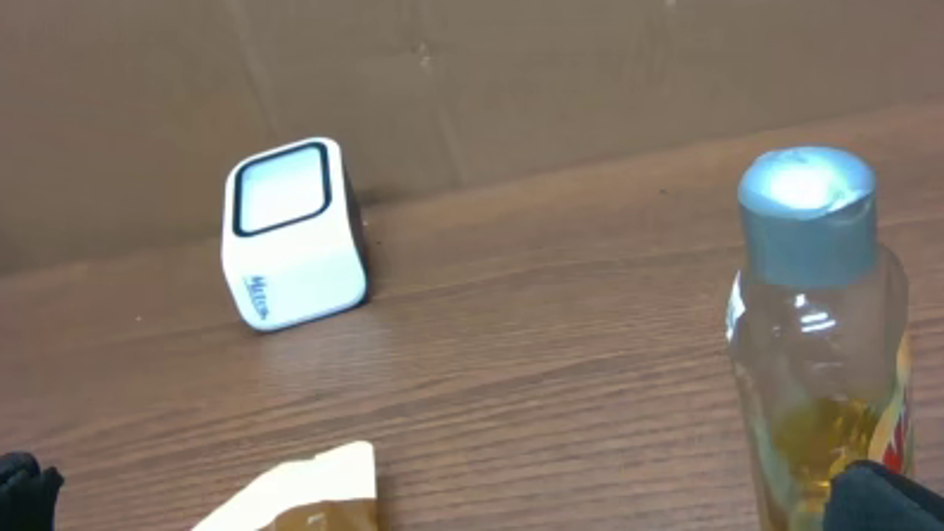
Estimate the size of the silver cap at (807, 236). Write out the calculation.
Real span ≈ 3.4 cm
Endpoints: (804, 147), (810, 287)
Span in pixels = √((810 − 804)² + (287 − 147)²) = 140 px
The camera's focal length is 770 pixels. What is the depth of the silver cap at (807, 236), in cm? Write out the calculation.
Distance from the camera = focal length × real span ÷ span in pixels = 770 × 3.4 ÷ 140 = 18.7 cm
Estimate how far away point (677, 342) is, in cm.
39.5
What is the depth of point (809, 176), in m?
0.181
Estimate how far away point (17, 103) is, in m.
0.708
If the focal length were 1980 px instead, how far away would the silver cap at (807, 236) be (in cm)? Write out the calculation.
Distance from the camera = focal length × real span ÷ span in pixels = 1980 × 3.4 ÷ 140 = 48.1 cm
